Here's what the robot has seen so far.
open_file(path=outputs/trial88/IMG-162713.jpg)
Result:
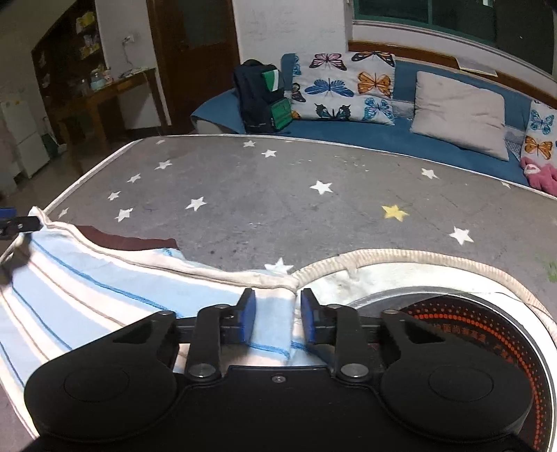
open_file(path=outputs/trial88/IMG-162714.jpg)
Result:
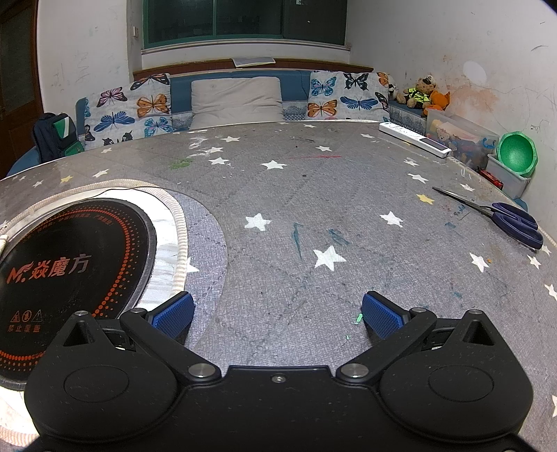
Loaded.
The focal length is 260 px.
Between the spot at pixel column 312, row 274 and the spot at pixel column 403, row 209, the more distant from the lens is the spot at pixel column 403, row 209.
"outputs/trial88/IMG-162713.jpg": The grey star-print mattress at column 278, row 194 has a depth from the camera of 10.8 in.
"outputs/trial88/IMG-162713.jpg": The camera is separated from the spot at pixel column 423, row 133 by 45.0 in.
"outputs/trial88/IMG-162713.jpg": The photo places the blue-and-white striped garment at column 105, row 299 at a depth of 7.0 in.
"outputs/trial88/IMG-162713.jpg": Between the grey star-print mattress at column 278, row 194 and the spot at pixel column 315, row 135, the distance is 39.3 in.
